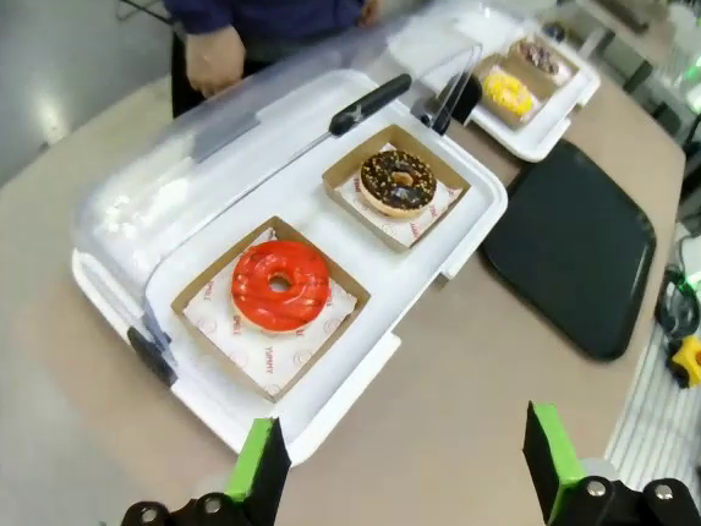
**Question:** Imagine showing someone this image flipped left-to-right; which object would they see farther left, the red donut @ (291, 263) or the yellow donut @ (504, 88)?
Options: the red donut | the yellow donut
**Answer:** the yellow donut

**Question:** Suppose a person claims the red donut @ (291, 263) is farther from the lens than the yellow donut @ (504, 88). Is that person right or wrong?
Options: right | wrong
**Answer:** wrong

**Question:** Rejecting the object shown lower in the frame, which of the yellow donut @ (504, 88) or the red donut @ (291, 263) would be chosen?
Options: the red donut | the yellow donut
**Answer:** the yellow donut

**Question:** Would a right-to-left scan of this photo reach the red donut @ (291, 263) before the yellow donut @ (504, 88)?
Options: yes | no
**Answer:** no

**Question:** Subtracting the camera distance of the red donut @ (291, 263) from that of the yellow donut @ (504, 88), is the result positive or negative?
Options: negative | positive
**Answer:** positive

